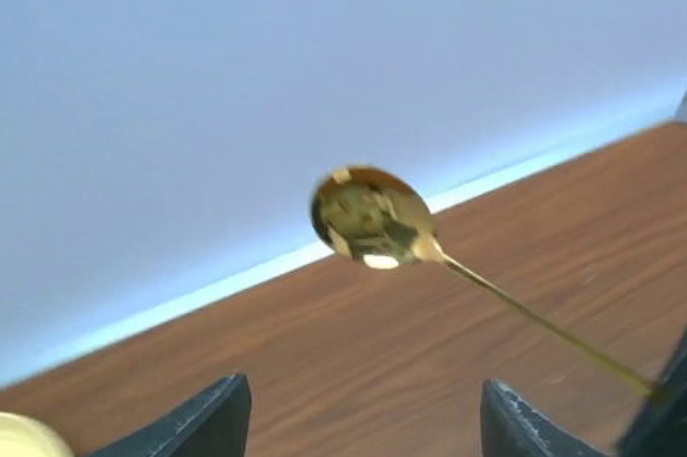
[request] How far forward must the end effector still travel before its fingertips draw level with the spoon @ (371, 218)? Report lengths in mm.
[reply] Approx. 101 mm.
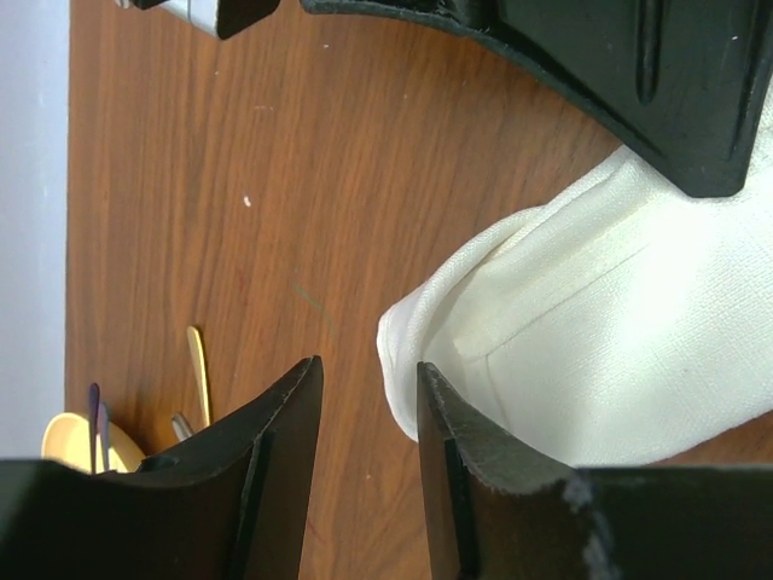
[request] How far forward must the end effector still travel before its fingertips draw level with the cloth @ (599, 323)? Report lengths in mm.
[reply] Approx. 11 mm.
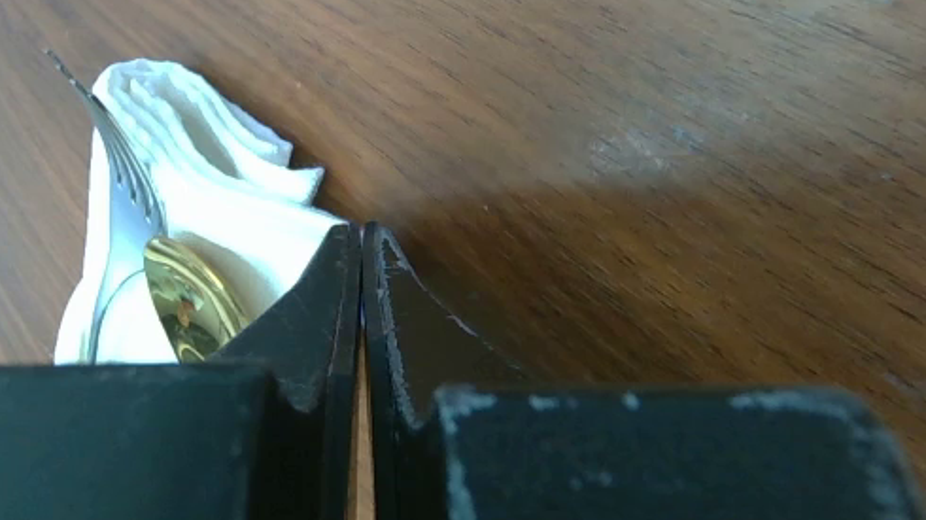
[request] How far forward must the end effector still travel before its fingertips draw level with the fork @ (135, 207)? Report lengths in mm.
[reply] Approx. 24 mm.
